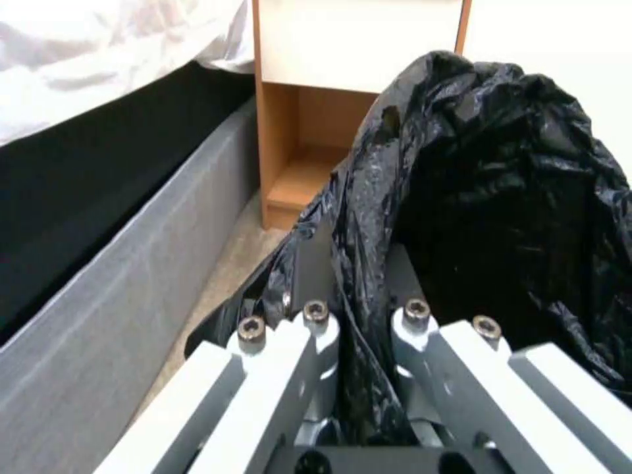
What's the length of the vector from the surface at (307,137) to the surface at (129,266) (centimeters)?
About 68.7 cm
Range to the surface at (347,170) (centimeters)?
About 12.8 cm
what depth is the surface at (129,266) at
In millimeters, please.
About 431 mm
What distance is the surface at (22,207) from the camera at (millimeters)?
About 325 mm
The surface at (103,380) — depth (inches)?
About 15.9 in
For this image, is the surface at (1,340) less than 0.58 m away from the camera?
Yes
